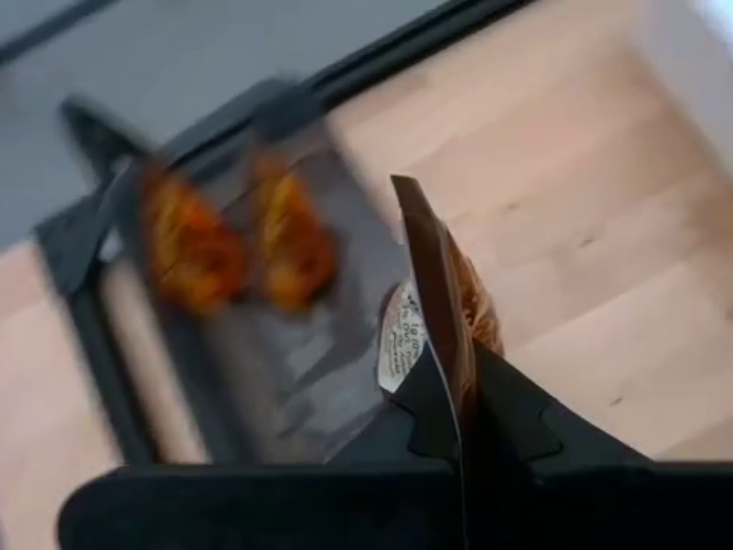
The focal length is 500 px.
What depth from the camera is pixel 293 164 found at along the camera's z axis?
14.04 inches

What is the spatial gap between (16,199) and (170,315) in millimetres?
1352

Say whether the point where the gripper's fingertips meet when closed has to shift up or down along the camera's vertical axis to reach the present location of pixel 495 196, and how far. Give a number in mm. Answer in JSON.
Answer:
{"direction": "up", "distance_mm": 73}

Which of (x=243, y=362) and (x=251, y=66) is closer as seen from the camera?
(x=243, y=362)

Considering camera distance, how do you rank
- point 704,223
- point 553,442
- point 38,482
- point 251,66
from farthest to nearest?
point 251,66 → point 38,482 → point 704,223 → point 553,442

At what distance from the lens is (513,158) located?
1.077ft

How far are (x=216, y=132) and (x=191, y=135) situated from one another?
0.022m

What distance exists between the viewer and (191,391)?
33.5 cm

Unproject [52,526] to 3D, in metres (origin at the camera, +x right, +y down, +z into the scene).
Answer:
(-0.213, 0.171, 0.348)

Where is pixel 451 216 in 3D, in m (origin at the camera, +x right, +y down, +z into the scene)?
(0.057, -0.039, 0.330)

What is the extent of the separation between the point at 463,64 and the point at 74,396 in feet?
1.183

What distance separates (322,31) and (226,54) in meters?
0.267

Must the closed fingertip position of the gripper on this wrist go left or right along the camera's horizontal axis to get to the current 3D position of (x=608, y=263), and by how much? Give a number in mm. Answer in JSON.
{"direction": "right", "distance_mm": 137}

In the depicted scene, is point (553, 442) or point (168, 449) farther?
point (168, 449)

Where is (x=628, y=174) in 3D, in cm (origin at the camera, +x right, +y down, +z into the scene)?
(17.2, -6.6, 31.2)

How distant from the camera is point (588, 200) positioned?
1.032ft

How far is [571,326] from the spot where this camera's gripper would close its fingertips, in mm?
227

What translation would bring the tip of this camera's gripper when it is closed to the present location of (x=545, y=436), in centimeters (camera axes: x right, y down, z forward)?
(0.5, 0.1, -4.7)

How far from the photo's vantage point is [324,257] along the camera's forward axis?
12.23 inches

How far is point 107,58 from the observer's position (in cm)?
142.0

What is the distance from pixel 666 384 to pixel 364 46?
0.295 meters

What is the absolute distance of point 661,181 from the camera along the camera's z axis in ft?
1.010

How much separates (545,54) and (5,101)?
1.635 metres

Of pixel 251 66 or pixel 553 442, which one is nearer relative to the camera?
pixel 553 442

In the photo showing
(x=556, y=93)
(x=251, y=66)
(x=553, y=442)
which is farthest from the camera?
(x=251, y=66)

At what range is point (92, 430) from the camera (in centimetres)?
35.5

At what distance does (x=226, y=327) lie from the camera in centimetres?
34.7
